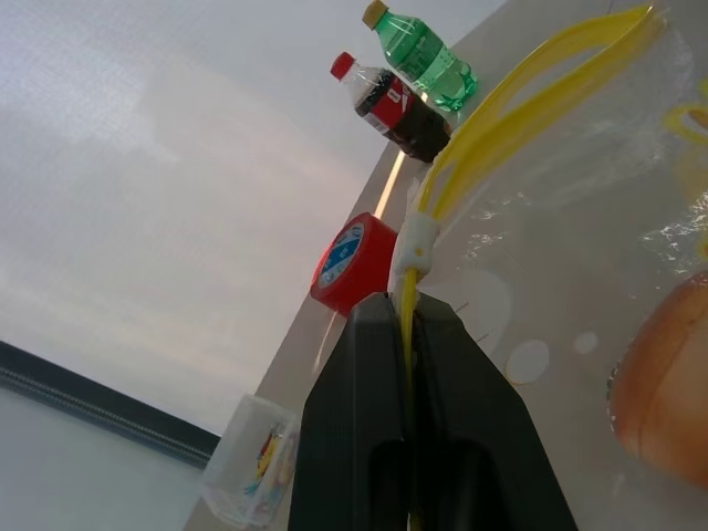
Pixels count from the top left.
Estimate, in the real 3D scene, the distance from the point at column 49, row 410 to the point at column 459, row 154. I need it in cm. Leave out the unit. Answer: 82.2
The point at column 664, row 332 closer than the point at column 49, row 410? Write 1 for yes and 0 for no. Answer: 1
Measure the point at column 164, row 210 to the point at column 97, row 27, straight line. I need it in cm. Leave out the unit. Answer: 31.5
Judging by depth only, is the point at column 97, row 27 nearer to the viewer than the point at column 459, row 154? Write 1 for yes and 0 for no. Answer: 0
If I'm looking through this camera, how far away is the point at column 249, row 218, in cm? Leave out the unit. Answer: 80.2
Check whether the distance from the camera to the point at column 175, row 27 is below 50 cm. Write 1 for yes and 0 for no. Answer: 0
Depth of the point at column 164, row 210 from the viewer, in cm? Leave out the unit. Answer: 75.3
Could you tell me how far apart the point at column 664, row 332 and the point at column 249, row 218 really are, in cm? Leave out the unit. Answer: 73.1
